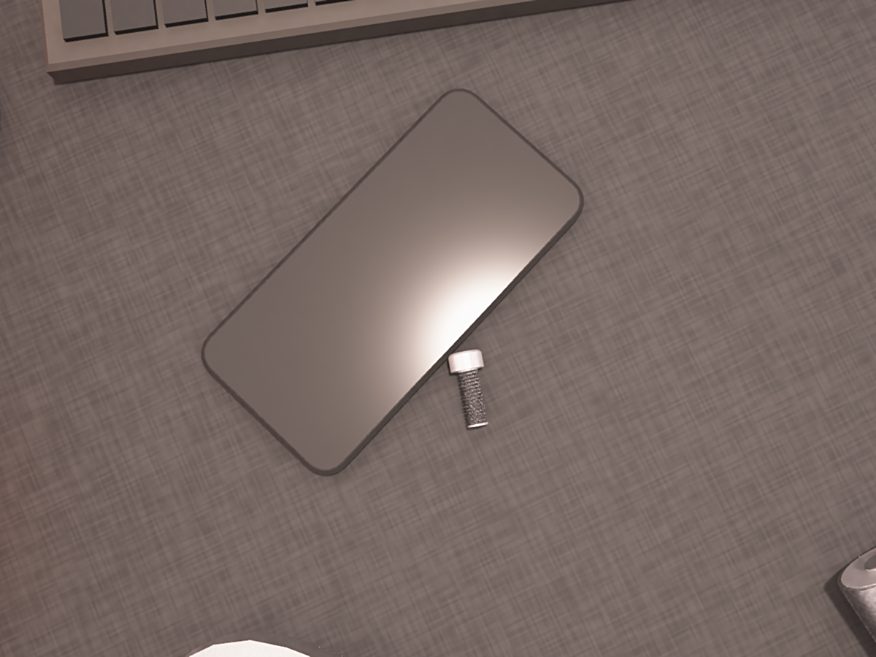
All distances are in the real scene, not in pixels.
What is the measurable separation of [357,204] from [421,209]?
0.079 feet

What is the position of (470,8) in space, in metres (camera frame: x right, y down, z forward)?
(0.012, -0.122, 0.323)

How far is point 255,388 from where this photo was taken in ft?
1.016

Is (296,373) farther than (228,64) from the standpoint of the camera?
No

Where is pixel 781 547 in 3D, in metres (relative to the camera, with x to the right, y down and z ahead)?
(0.126, 0.080, 0.310)

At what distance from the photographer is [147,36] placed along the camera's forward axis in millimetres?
320

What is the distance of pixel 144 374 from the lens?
0.319 meters

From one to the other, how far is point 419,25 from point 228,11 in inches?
2.84

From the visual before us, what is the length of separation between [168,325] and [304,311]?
5.4 cm

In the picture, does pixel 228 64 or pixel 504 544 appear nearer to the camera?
pixel 504 544

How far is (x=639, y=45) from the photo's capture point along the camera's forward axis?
1.094 feet

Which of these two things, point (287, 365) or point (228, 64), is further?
point (228, 64)

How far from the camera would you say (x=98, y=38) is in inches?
12.60

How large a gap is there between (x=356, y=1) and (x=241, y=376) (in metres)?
0.147

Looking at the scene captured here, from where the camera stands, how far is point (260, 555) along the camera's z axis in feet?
1.019

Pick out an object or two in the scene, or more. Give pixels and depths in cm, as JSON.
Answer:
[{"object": "phone", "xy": [392, 280], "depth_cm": 31.4}]

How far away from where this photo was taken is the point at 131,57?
0.320 metres

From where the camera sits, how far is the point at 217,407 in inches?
12.49
